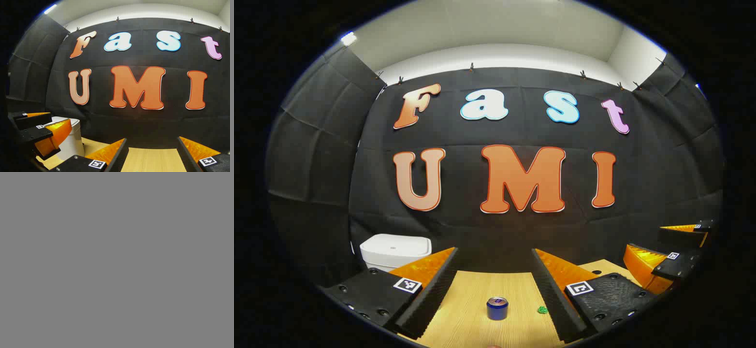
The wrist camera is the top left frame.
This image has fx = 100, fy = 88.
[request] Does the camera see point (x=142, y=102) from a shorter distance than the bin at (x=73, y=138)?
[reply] no
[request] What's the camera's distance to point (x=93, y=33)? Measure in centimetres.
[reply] about 86.9 centimetres
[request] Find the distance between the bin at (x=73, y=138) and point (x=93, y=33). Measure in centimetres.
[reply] about 98.8 centimetres
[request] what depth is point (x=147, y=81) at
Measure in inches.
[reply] about 23.5 inches
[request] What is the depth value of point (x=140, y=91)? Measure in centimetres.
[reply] about 60.6 centimetres
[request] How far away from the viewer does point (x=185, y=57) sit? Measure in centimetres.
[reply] about 53.1 centimetres
